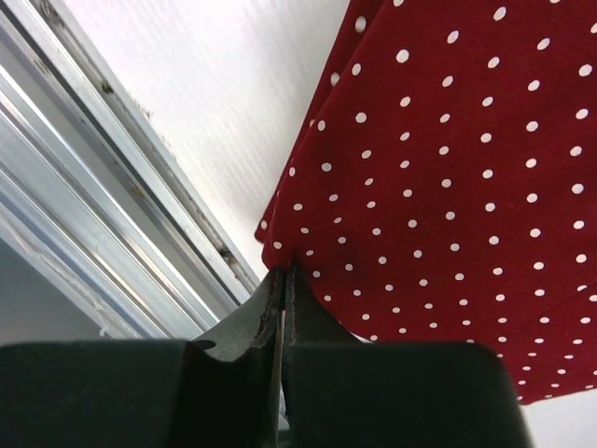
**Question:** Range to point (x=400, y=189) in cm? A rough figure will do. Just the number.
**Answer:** 14

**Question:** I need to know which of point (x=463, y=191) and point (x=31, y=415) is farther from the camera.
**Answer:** point (x=463, y=191)

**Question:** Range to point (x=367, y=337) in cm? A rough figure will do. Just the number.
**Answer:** 17

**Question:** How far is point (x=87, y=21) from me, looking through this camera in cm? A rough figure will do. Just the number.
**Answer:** 13

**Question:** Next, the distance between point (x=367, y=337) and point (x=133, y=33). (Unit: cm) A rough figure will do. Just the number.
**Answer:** 16

